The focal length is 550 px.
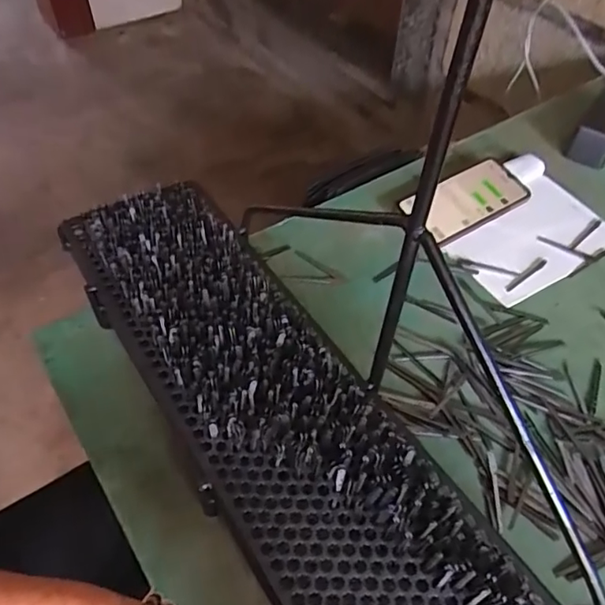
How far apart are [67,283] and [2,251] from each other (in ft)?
1.076

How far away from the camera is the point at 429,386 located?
50.5cm

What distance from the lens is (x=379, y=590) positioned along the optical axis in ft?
1.086

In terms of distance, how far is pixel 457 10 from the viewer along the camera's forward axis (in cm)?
129.6

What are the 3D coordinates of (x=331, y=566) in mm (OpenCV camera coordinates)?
(18, 166, 337)

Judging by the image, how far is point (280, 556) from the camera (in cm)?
33.9

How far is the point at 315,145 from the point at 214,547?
4.828 feet

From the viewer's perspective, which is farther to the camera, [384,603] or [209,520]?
[209,520]

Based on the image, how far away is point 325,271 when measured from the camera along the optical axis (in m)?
0.595

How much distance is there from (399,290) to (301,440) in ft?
0.400

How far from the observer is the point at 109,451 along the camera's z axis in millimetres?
441

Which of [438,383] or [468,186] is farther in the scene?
[468,186]

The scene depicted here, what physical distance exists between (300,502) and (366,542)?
49 millimetres

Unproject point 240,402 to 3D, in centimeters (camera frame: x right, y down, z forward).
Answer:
(-4.5, 7.2, 39.1)

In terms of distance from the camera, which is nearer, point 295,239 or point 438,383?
point 438,383

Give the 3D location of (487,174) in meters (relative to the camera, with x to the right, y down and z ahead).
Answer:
(0.228, -0.157, 0.683)

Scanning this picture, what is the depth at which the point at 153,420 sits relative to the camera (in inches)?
17.73

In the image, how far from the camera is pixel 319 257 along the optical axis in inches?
23.80

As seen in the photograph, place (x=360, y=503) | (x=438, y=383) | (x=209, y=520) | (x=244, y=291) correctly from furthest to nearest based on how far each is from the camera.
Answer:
(x=438, y=383) → (x=244, y=291) → (x=209, y=520) → (x=360, y=503)

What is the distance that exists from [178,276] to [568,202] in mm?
491

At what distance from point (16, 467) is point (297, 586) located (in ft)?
2.992

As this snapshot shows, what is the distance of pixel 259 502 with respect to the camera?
359 mm

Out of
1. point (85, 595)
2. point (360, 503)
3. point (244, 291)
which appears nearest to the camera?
point (85, 595)
